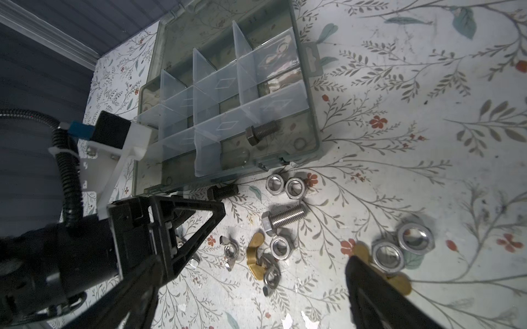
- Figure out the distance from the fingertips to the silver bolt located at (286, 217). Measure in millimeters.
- 121 millimeters
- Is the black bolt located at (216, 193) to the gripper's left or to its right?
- left
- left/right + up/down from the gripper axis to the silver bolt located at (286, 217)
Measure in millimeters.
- right by 39 millimeters / down by 61 millimeters
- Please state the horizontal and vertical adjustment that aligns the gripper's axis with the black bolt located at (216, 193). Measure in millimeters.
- left by 49 millimeters / down by 67 millimeters
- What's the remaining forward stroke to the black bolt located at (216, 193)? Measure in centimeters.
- 14.8 centimeters
